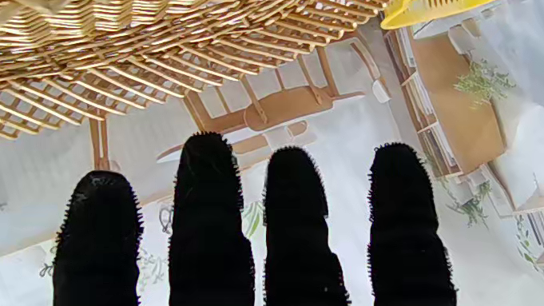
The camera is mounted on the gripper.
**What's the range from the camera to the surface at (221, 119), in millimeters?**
Estimated at 736 mm.

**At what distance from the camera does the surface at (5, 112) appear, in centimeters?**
It's about 30.9 cm away.

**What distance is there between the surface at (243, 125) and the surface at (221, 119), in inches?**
Somewhere around 1.5 in.

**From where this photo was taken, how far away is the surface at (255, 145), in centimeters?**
74.3 cm or so.

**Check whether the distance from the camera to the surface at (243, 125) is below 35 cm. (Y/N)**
N

